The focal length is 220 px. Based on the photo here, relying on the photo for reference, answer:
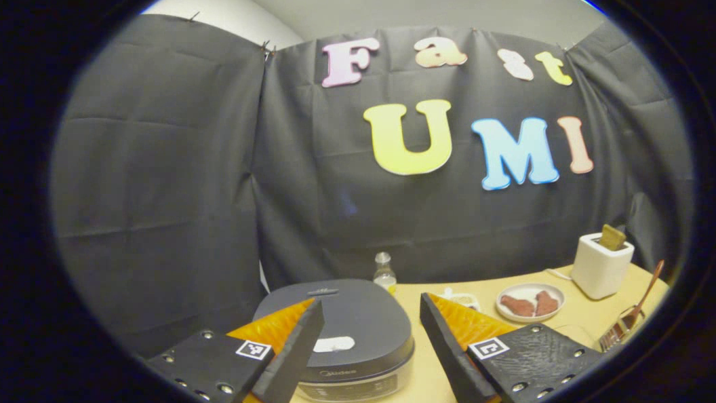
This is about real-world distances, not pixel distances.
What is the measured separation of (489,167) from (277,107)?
3.317 feet

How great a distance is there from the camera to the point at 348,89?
2.824 ft

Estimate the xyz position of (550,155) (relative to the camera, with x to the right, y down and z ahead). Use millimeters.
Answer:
(823, -216, 637)

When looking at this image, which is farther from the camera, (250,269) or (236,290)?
(250,269)

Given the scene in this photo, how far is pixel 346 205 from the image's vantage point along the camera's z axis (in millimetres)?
851

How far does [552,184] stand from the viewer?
640 mm

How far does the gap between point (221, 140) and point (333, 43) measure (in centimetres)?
84.2

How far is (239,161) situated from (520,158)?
1.205m

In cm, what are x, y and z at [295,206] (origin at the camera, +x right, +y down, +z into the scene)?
(-26.9, 2.7, 90.2)

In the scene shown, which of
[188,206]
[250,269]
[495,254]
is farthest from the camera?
[250,269]

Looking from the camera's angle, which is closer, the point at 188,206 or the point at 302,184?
the point at 188,206

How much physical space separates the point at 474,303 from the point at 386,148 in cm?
68.8

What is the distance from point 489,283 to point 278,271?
902 millimetres

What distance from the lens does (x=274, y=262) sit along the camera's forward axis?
934 mm

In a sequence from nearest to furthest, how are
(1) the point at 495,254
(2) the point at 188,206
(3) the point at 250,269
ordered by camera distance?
(2) the point at 188,206 → (1) the point at 495,254 → (3) the point at 250,269

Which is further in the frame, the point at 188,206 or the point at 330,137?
the point at 330,137

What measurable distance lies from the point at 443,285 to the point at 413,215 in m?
0.322

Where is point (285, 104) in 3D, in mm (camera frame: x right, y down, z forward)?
(-371, -540, 933)

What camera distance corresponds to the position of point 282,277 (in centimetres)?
93.8

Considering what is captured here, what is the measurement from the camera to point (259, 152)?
0.929 metres

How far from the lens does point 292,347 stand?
3.42 inches

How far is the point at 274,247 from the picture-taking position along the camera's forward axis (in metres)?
0.925

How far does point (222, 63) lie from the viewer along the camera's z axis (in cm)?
71.3
